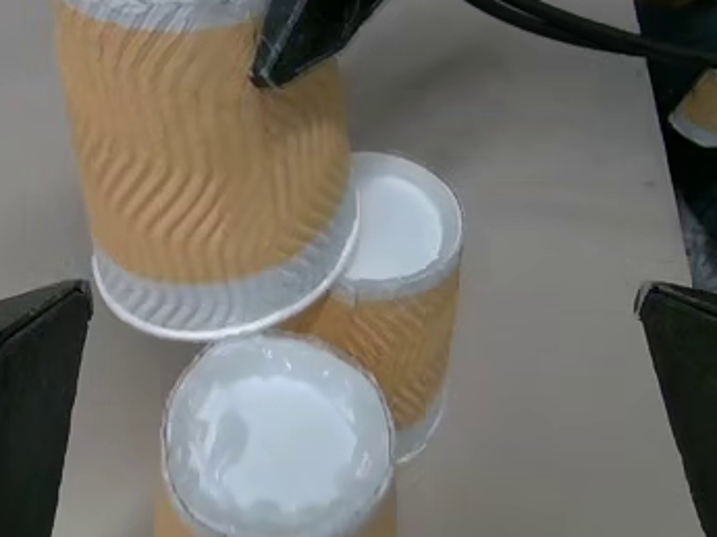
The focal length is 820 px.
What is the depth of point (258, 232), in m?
0.181
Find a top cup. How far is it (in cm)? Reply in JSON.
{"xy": [221, 205], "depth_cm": 17.3}
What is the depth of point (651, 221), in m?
0.342
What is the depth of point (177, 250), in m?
0.180
